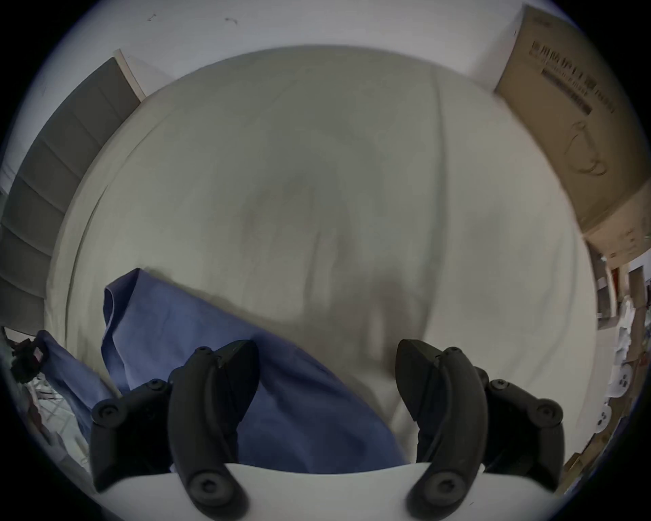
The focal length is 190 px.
Guess how far the spot at (240, 180) is from the lens. I need it in m. Roughly is fine. 0.14
Tell me how far it is between the spot at (161, 261) and the spot at (240, 180). I need it in m. Roughly is fine. 0.09
is the camera less than 0.2 m away from the spot at (353, 370)
Answer yes or no. yes
Say the depth of the spot at (341, 313). I need it in m. Roughly is fine. 0.11
